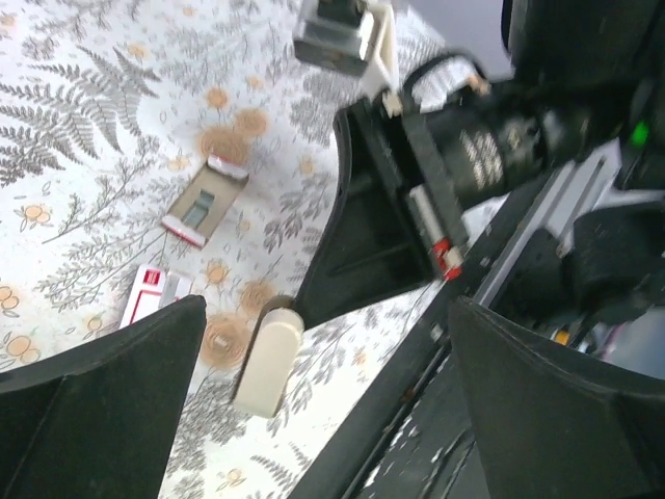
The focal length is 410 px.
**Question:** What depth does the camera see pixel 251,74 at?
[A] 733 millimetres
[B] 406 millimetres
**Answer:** B

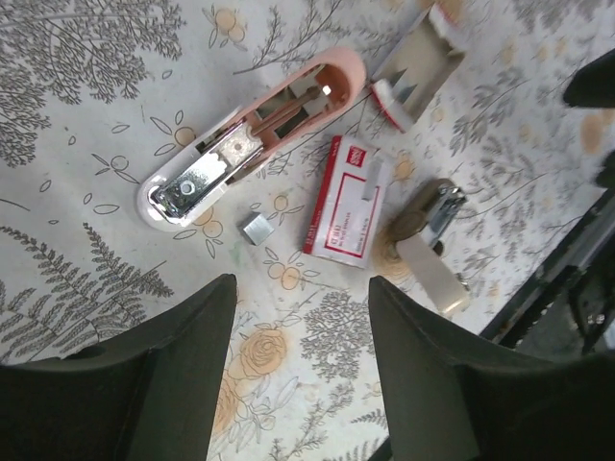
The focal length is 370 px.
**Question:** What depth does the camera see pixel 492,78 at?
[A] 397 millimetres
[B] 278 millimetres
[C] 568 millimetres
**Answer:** B

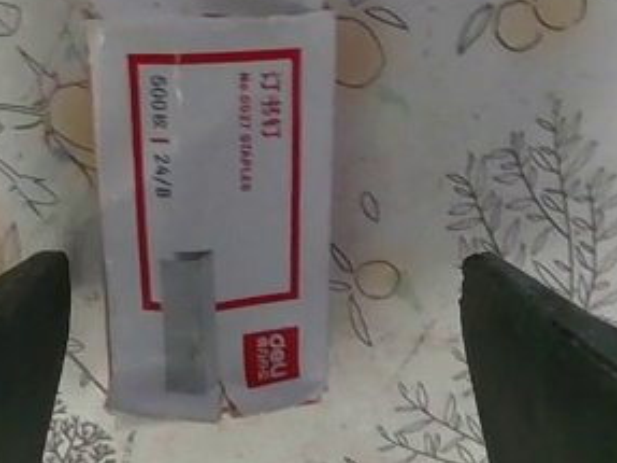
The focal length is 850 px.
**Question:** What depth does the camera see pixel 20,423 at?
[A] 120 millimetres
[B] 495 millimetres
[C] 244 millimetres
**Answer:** A

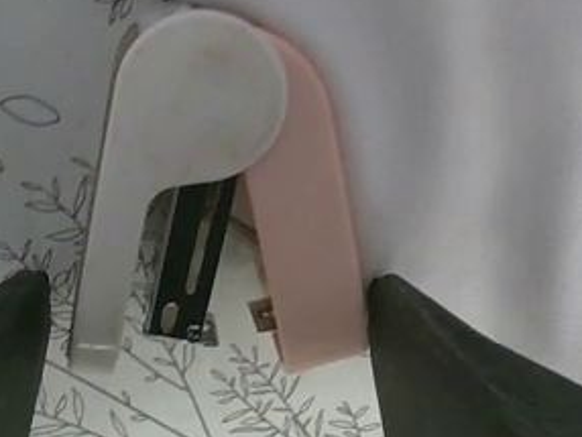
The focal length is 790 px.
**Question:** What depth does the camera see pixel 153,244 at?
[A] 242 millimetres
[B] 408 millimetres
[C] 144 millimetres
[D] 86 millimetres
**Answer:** C

